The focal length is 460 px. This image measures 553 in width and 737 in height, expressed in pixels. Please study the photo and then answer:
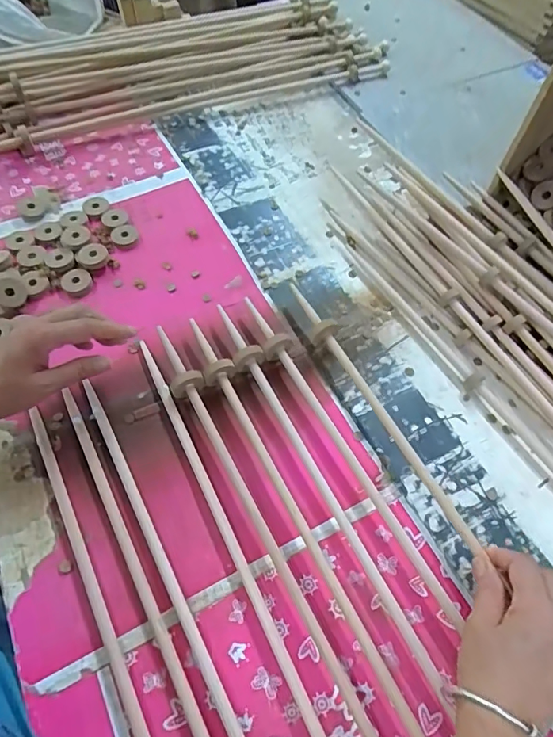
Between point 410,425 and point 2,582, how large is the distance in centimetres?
40.9

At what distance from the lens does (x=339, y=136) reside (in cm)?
73.1

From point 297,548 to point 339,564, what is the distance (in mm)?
40

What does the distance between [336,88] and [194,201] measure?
34.6 cm

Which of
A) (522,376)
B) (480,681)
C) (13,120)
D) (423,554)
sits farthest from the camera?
(13,120)

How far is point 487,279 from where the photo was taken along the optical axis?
51.3 centimetres

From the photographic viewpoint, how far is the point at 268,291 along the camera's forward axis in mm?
573

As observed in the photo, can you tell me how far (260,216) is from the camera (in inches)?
24.98

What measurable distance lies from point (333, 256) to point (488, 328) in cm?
21.2

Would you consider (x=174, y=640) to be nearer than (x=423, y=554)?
Yes

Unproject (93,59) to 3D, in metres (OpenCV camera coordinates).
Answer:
(-0.286, -0.483, 0.720)

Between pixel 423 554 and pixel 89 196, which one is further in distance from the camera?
pixel 89 196

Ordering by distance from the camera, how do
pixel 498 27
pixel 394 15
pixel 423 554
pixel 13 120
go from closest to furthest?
1. pixel 423 554
2. pixel 13 120
3. pixel 394 15
4. pixel 498 27

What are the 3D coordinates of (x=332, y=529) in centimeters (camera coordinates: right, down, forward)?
(5.2, 15.1, 43.3)

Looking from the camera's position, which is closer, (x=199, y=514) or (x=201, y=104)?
(x=199, y=514)

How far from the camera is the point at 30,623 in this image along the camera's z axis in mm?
380

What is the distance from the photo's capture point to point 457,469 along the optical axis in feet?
1.53

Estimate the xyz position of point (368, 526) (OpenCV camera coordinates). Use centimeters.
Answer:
(8.6, 14.9, 43.5)

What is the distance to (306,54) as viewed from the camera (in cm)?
78.7

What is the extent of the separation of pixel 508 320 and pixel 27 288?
552mm

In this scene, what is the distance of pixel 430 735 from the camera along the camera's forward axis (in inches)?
14.04

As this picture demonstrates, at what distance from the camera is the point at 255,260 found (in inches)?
23.60

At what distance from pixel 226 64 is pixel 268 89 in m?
0.08
